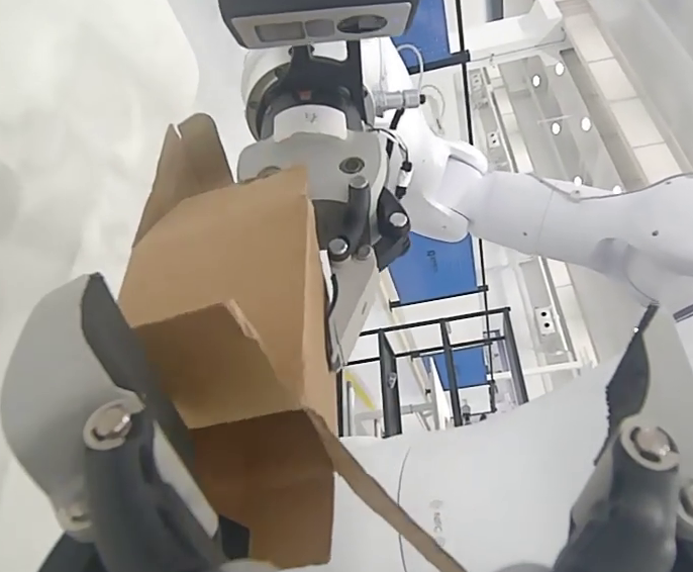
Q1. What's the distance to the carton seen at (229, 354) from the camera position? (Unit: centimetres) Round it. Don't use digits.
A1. twelve centimetres

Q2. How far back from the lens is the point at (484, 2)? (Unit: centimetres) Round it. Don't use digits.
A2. five hundred seventy-three centimetres

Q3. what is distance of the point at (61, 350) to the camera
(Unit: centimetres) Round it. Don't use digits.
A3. ten centimetres

